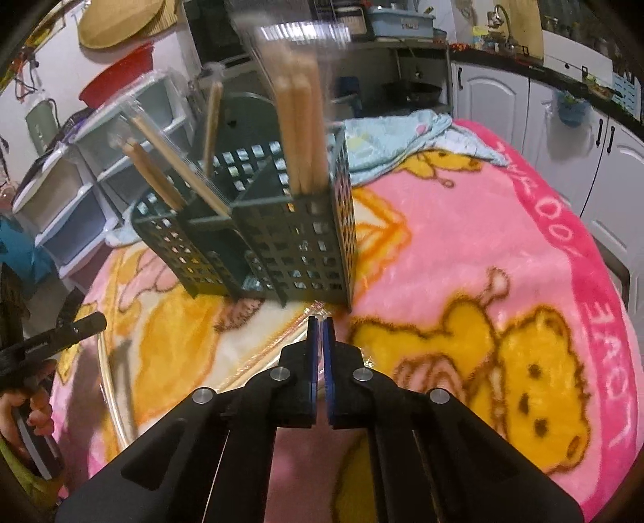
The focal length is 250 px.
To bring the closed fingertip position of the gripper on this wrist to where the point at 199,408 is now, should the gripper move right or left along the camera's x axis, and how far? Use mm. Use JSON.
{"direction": "left", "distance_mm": 37}

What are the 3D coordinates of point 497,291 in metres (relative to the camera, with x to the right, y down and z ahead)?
(0.144, 0.023, 0.163)

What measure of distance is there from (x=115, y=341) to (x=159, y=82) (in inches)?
25.70

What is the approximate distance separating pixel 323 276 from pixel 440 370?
0.108 m

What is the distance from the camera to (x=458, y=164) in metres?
0.302

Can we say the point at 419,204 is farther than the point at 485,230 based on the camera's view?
Yes

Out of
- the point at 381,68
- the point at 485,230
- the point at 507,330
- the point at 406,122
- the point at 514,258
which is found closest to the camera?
the point at 507,330

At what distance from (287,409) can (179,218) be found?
0.472ft

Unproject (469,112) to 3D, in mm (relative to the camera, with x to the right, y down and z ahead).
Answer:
(772, -786, 924)

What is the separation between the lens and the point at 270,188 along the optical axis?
18.0cm

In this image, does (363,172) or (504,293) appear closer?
(504,293)

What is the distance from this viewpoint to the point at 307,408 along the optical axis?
0.218 ft

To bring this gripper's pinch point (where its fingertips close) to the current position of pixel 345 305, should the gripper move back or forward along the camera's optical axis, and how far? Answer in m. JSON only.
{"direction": "forward", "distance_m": 0.064}

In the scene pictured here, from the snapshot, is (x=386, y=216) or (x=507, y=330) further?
(x=386, y=216)

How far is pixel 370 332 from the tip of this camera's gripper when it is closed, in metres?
0.062

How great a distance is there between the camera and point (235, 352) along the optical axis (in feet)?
0.615

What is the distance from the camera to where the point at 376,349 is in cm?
16.7

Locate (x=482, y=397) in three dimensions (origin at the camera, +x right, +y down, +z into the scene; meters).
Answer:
(0.110, 0.090, 0.123)

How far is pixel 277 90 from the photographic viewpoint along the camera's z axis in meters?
0.061

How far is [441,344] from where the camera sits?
15.7cm

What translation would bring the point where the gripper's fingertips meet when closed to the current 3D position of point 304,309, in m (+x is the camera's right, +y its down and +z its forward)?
(-0.014, 0.001, 0.072)

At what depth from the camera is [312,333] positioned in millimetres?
105

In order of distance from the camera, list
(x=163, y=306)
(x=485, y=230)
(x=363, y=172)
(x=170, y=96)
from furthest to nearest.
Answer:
1. (x=170, y=96)
2. (x=363, y=172)
3. (x=163, y=306)
4. (x=485, y=230)

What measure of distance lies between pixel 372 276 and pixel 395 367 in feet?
0.267

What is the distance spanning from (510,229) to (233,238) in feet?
0.905

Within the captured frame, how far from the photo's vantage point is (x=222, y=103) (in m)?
0.149

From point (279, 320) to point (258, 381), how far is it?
0.421 feet
